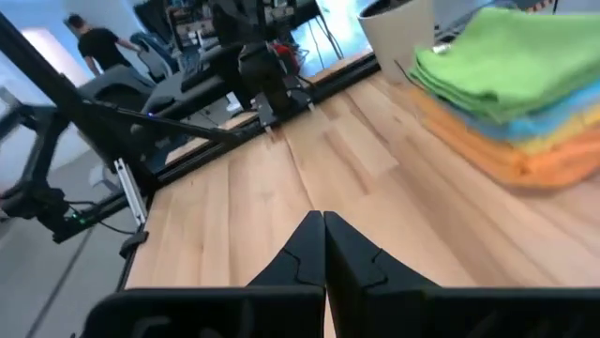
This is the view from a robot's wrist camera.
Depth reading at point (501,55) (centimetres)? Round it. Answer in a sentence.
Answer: I'd estimate 36 cm.
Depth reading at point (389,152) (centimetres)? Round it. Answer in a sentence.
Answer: I'd estimate 46 cm.
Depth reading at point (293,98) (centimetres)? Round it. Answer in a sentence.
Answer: I'd estimate 69 cm.
